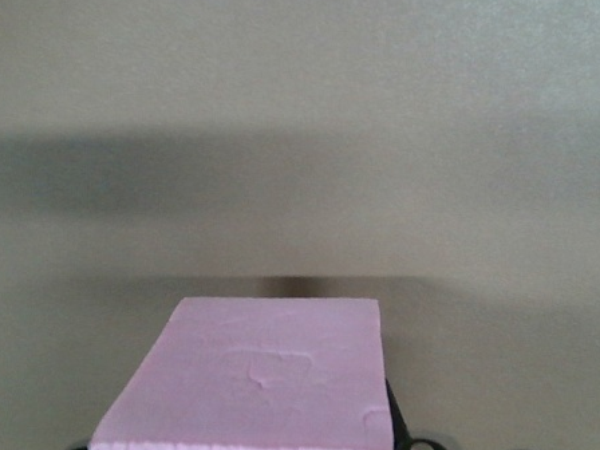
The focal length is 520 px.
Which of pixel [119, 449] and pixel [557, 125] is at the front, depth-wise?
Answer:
pixel [119, 449]
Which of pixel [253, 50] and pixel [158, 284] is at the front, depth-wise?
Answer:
pixel [253, 50]
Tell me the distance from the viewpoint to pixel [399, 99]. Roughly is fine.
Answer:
170 mm
